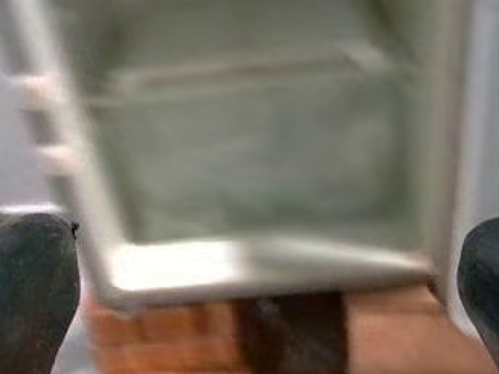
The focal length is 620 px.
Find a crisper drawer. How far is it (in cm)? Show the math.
Pixel: (270, 151)
Edge pixels: (113, 167), (403, 138)
Size in pixels = √((403 − 113)² + (167 − 138)²) = 291 px
Physical size ≈ 37.5 cm
Distance from the camera = focal length × physical size ÷ size in pixels = 620 × 37.5 ÷ 291 = 79.9 cm
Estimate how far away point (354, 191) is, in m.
0.834
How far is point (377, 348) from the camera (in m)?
0.746
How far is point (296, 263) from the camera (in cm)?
81.2
